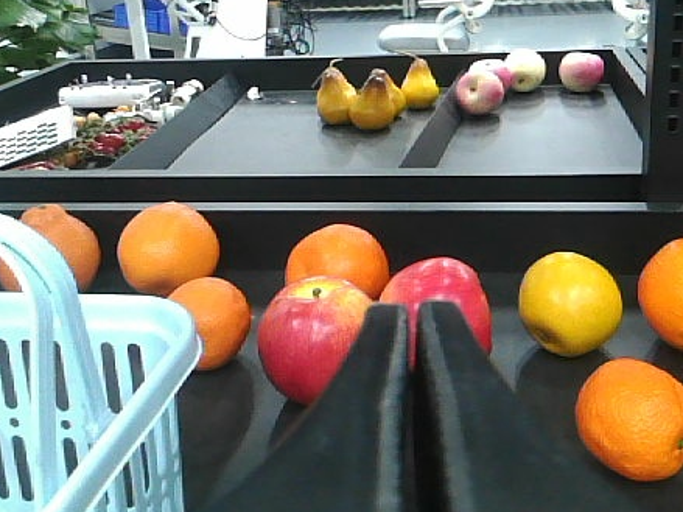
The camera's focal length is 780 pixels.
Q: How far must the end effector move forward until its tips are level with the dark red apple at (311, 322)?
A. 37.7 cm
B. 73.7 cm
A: A
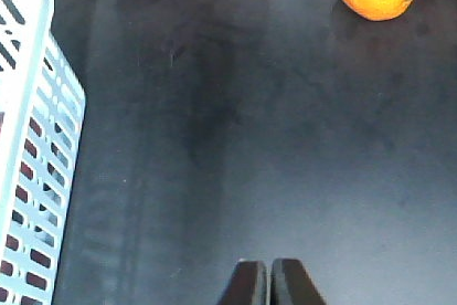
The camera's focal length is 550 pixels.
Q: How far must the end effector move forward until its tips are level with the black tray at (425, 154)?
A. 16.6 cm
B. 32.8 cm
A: B
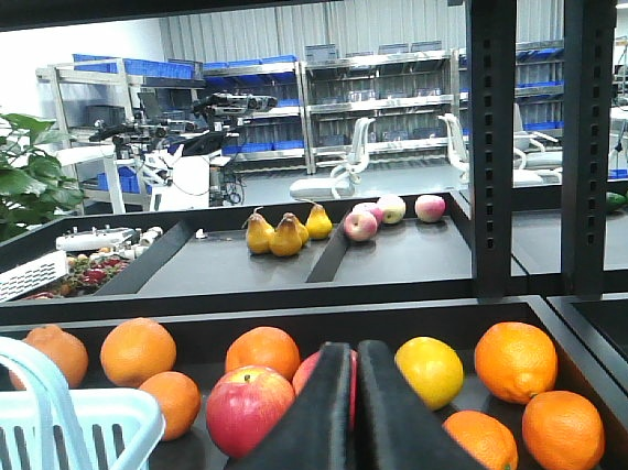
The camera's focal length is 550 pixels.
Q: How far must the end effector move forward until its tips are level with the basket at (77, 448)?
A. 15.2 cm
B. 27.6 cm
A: A
